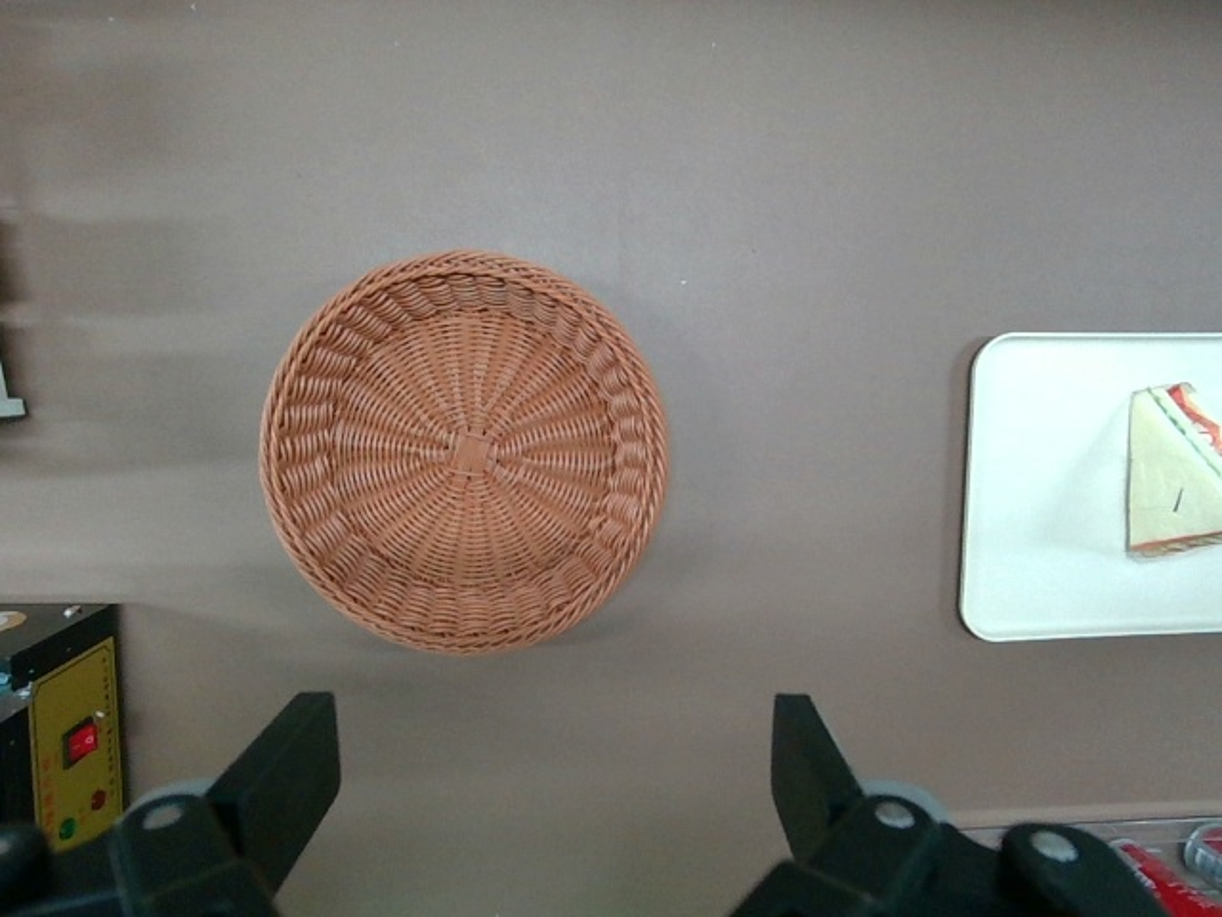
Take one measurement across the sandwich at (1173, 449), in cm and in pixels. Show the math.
Actual span: about 14.6 cm
Opposite edges: (1173, 384), (1173, 553)
Span in the image = 553 - 384 = 169 px
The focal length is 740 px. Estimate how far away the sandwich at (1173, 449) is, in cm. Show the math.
Distance = focal length * actual span / span in the image = 740 * 14.6 / 169 = 63.9 cm
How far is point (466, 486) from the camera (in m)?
0.586
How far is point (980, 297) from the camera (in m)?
0.616
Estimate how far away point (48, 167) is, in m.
0.543
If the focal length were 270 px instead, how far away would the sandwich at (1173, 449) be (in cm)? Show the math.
Distance = focal length * actual span / span in the image = 270 * 14.6 / 169 = 23.3 cm
